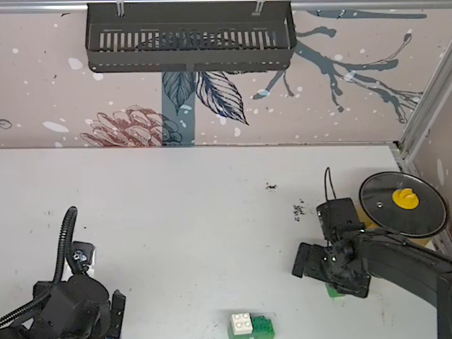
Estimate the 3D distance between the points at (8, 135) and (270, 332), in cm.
81.3
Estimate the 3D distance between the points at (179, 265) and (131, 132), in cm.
41.1
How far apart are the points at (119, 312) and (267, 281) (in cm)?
40.3
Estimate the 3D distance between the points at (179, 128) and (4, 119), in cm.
45.2
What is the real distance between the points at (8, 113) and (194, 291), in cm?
65.4
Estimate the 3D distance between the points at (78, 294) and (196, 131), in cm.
75.5
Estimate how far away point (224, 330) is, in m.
0.916
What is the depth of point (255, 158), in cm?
126.0
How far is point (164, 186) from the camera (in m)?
1.155
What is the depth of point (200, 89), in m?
1.152
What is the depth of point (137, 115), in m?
1.206
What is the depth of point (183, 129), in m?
1.234
